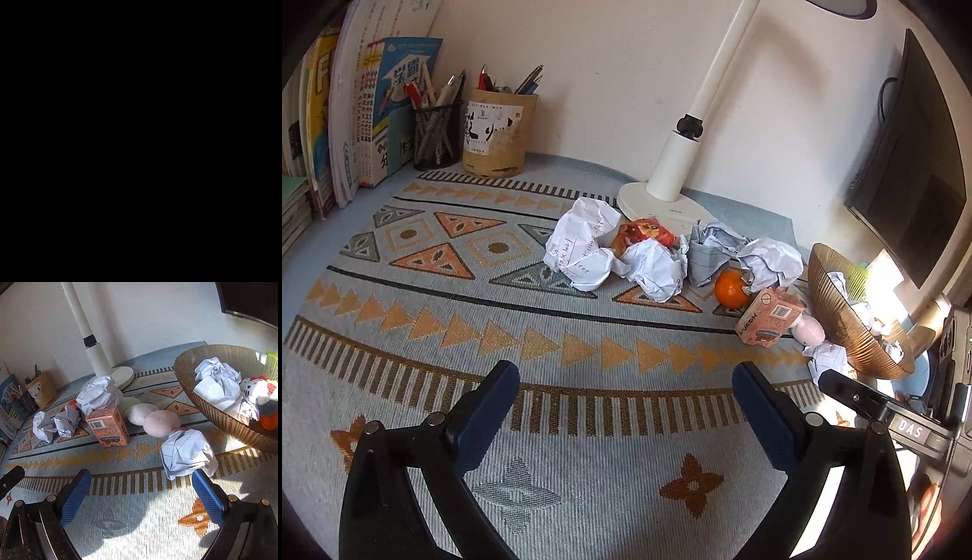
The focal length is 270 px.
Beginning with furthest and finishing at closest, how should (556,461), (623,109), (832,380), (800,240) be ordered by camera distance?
(800,240)
(623,109)
(832,380)
(556,461)

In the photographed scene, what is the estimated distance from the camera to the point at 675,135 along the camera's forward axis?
30.4 centimetres

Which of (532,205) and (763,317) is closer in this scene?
(763,317)

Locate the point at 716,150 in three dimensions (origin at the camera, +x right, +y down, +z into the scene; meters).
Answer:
(0.157, -0.233, 0.388)

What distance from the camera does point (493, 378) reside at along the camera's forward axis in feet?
0.280

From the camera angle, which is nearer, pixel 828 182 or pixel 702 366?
pixel 702 366

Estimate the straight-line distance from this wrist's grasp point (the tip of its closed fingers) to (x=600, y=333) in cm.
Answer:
5.7

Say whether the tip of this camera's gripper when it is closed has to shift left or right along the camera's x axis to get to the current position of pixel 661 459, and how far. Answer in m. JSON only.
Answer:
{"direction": "right", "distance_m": 0.022}

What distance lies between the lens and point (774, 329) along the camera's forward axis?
0.693 ft

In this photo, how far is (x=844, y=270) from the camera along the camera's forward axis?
0.363m

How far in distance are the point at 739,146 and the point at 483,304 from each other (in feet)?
1.466

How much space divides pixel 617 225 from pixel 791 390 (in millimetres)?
215

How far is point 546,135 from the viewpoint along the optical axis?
34.9 cm

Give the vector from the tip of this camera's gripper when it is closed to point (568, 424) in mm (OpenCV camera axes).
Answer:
(-30, 41, 0)

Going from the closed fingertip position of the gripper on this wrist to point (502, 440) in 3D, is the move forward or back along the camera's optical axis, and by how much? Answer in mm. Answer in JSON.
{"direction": "back", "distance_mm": 19}

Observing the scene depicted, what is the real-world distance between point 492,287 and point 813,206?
626 millimetres

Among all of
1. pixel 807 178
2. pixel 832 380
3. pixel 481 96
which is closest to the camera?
pixel 832 380

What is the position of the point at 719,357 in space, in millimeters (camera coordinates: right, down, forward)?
(78, 57, 203)

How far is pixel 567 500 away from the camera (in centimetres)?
9.9

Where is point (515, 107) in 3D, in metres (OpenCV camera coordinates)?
(-0.131, -0.218, 0.246)

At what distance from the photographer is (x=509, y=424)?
11.9 cm

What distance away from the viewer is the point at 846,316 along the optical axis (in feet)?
0.714

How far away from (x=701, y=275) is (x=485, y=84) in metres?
0.346

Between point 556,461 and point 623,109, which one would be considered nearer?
point 556,461

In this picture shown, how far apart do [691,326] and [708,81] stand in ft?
0.993

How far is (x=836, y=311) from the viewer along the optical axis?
232mm

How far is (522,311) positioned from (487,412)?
109 mm
